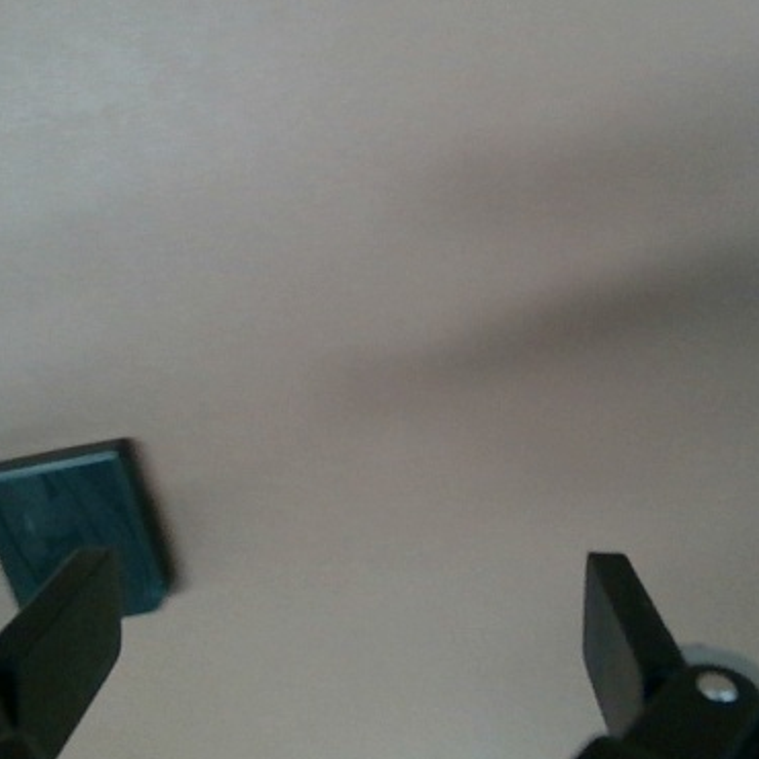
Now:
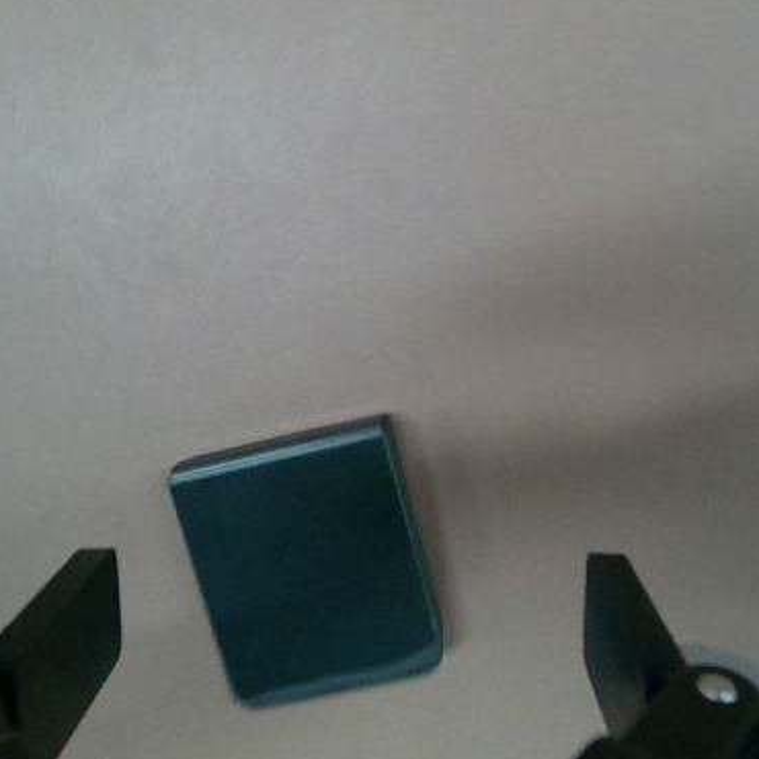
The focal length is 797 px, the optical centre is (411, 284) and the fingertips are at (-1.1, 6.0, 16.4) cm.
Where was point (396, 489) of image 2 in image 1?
[131, 494]
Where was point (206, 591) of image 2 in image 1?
[14, 589]
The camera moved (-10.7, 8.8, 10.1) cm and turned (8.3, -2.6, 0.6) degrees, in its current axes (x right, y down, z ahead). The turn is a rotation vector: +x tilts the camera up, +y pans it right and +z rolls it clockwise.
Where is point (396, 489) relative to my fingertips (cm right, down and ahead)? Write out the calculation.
Match in image 1: (131, 494)
Lens distortion: small
Corrected for the turn = (131, 494) rotated by (-8.3, 2.6, -0.6) degrees = (161, 622)
Parallax in x = 161 − 396 = -235 px
Pixels from centre = 161 − 411 = -250 px
Depth = (focal length × move right − pixels from centre × move ahead) / parallax = (797 × (-10.7) − (-250) × 10.1) / (-235) = (-8527.9 − (-2525)) / (-235) = -6002.9 / (-235) = 25.5 cm
Right of the camera = (x − centre x) × depth / focal length = (396 − 411) × 25.5 / 797 = -0.5 cm
Down from the camera = (y − centre y) × depth / focal length = (489 − 284) × 25.5 / 797 = 6.6 cm
From the fingertips = (right, down, depth) − fingertips = (-0.5, 6.6, 25.5) − (-1.1, 6.0, 16.4) = (0.6, 0.6, 9.1) cm
Between the fingers? no
